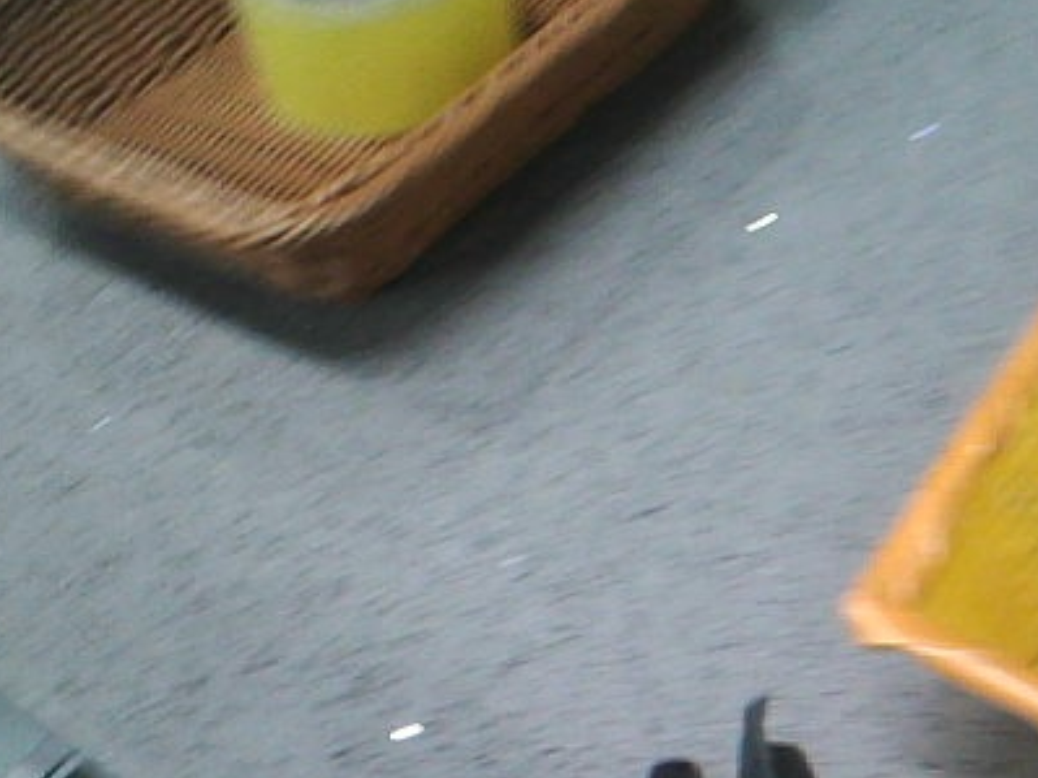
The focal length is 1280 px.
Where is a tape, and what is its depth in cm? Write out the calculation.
Location: (373, 9)
Edge pixels: (238, 24), (519, 24)
Apparent size = 519 − 238 = 281 px
Real size ≈ 11.2 cm
Depth = focal length × real size / apparent size = 1280 × 11.2 / 281 = 51.0 cm
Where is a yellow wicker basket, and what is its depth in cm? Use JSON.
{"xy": [1028, 508], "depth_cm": 33.4}
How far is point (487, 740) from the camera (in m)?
0.354
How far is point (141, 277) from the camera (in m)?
0.503
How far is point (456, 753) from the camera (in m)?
0.352
